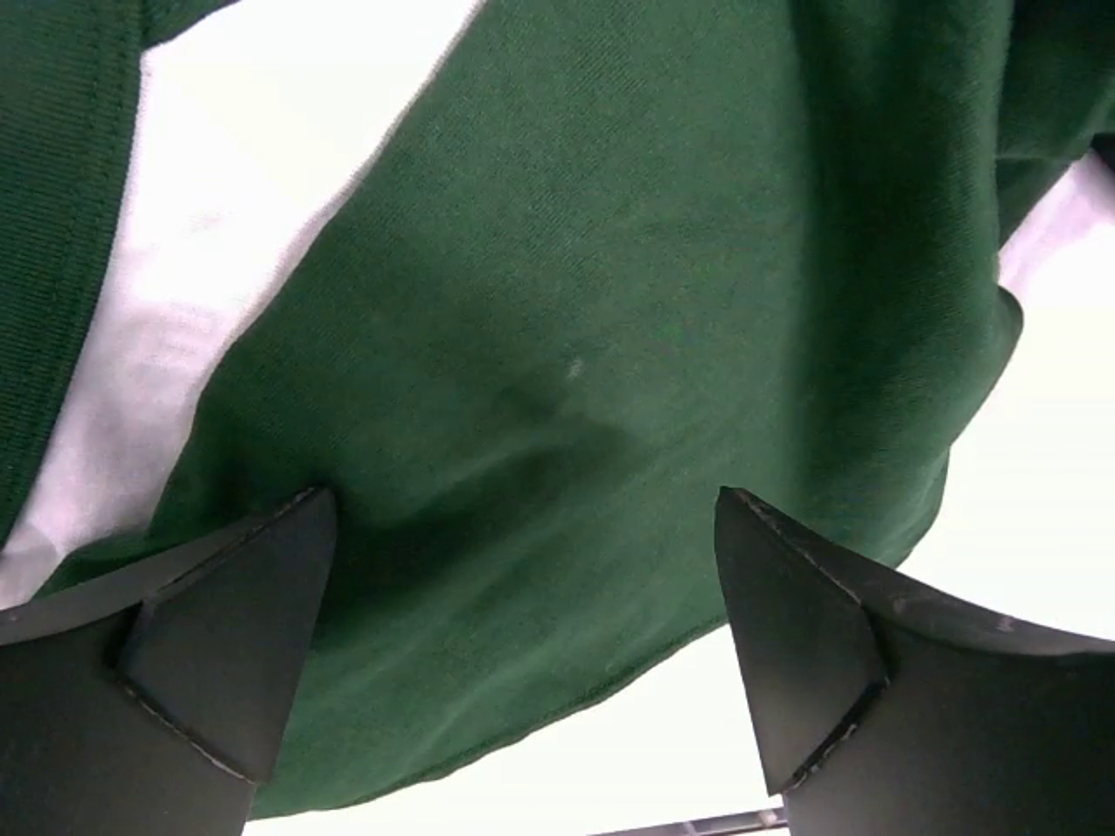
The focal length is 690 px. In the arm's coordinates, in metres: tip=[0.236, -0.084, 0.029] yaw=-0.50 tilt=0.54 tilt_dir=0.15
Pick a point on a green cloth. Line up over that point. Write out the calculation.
Green cloth: at (668, 248)
Going straight down, the gripper lands at: (496, 467)
Offset right in the image ≈ 0.042 m
Offset up in the image ≈ 0.047 m
Image right, in the arm's axes = (cos(yaw), sin(yaw)) = (cos(-0.50), sin(-0.50)) = (0.878, -0.479)
Image up, in the arm's axes = (-sin(yaw), cos(yaw)) = (0.479, 0.878)
Move = offset right · image right + offset up · image up = 0.042 · (0.878, -0.479) + 0.047 · (0.479, 0.878) = (0.059, 0.021) m
Goal = tip + move = (0.236, -0.084) + (0.059, 0.021) = (0.295, -0.063) m
Distance to move = √(0.059² + 0.021²) = 0.063 m
Lined up already (within 0.02 m)? 0.063 ≥ 0.02, so no
